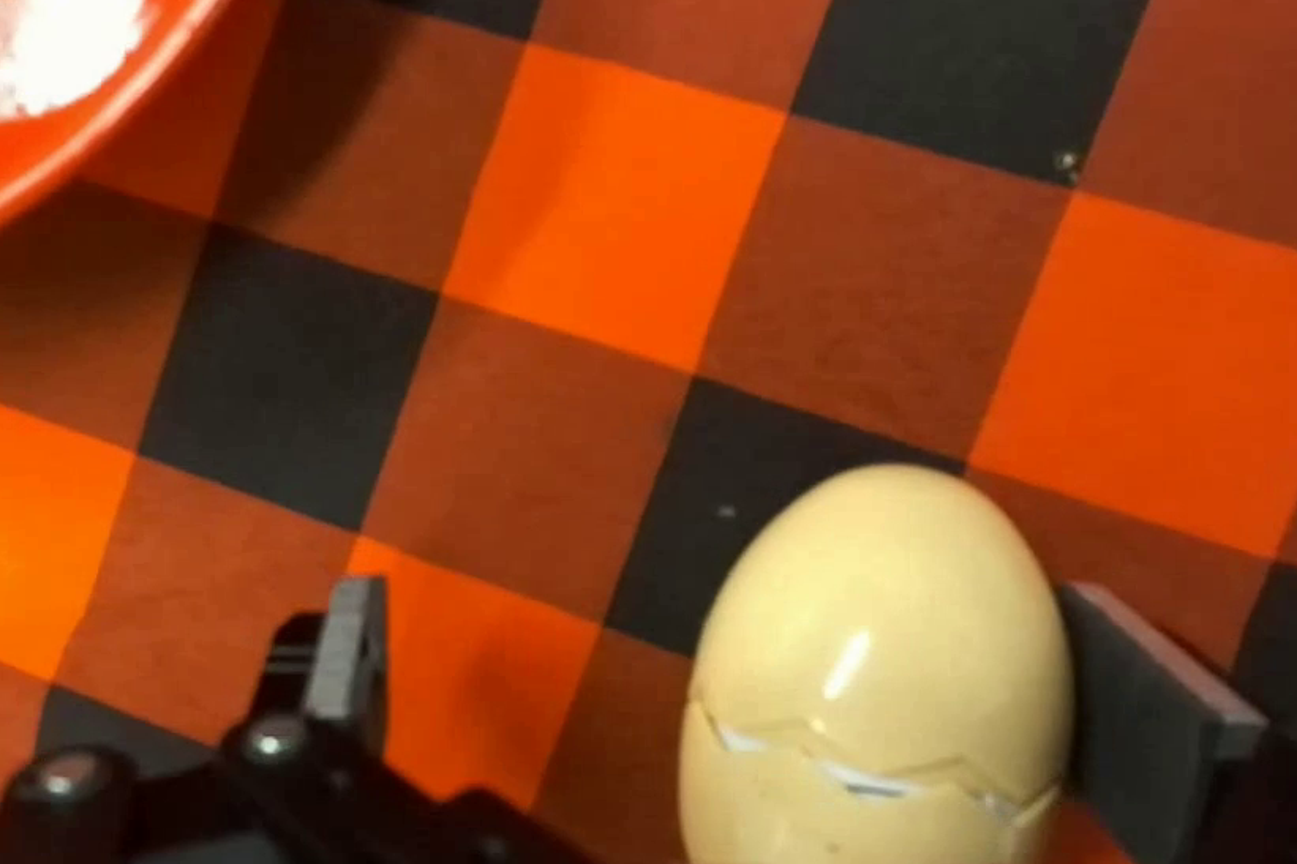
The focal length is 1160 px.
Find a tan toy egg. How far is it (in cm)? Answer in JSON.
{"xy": [877, 713], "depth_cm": 13.5}
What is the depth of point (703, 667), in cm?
15.2
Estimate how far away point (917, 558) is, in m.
0.140
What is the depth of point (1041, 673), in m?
0.139
